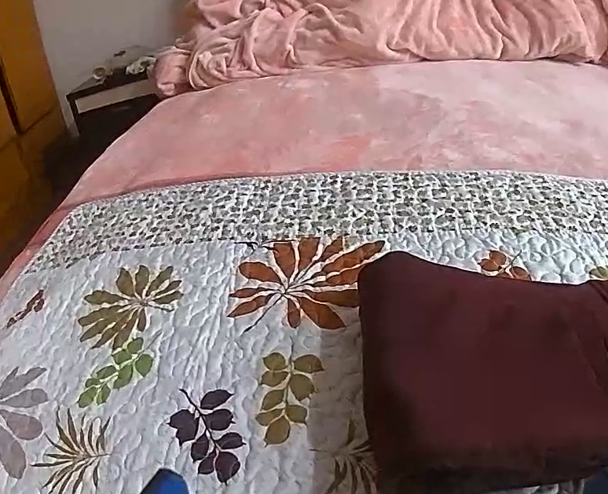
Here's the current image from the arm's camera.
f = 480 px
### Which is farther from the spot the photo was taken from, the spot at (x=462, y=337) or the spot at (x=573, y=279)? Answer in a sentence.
The farther one is the spot at (x=573, y=279).

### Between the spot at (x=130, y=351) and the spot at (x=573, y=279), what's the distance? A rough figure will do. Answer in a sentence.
I get 48 centimeters.

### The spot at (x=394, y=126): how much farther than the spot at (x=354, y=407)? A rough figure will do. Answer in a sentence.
I'd say 48 centimeters.

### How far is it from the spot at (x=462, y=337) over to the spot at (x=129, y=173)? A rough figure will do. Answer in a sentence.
I get 75 centimeters.

